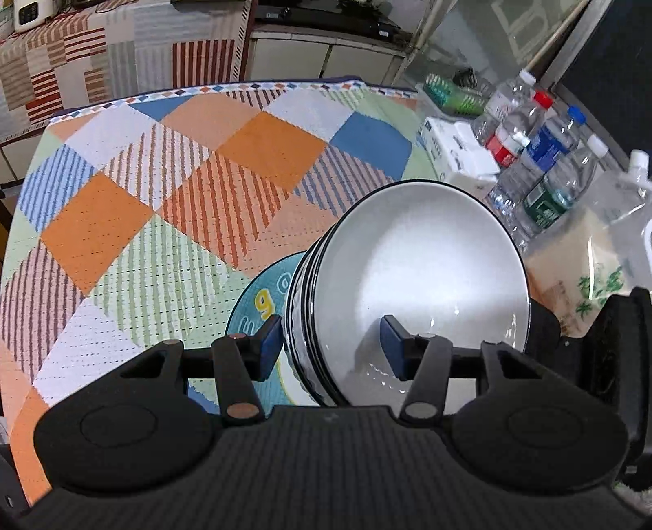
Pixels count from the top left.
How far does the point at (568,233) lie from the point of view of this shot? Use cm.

It's about 33.3 centimeters away.

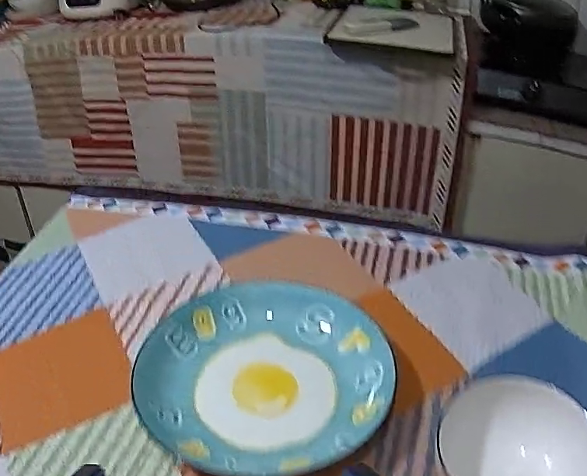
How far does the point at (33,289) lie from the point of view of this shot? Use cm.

It's about 55.6 centimeters away.

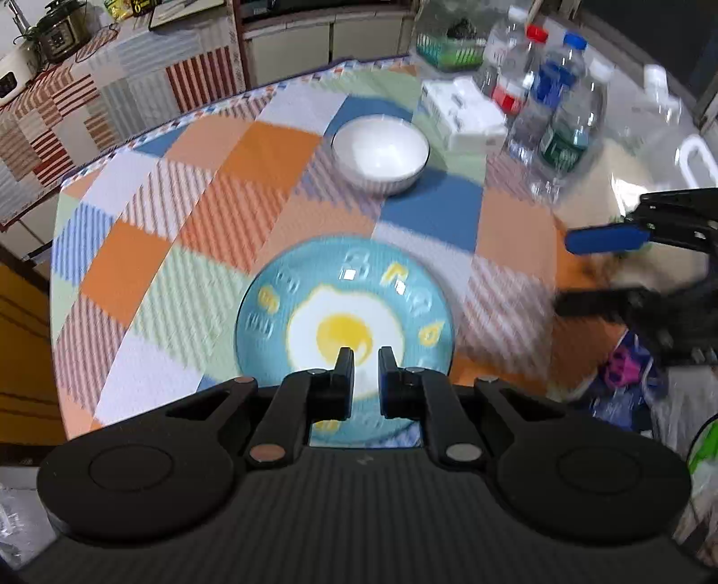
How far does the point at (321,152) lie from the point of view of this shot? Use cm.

It's about 45.6 centimeters away.

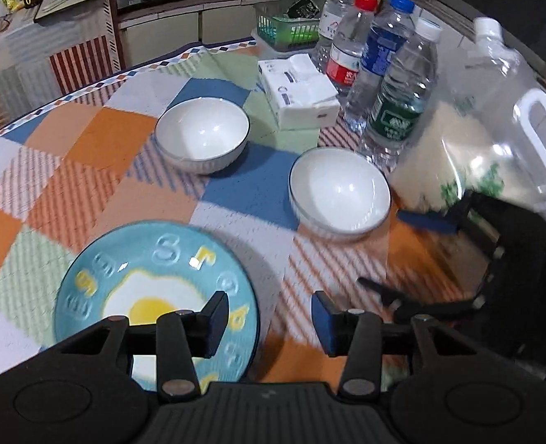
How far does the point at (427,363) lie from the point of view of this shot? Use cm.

It's about 6.1 centimeters away.

